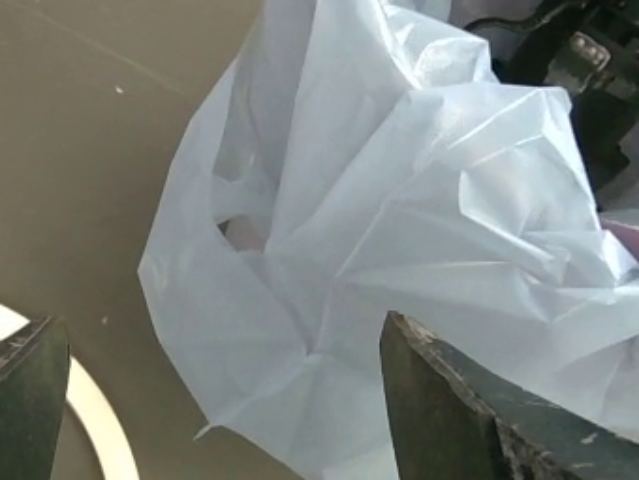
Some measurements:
- line length point (491, 337) to the light-blue trash bag at (395, 192) (metres): 0.041
- point (34, 31) z distance from camera (metres): 0.468
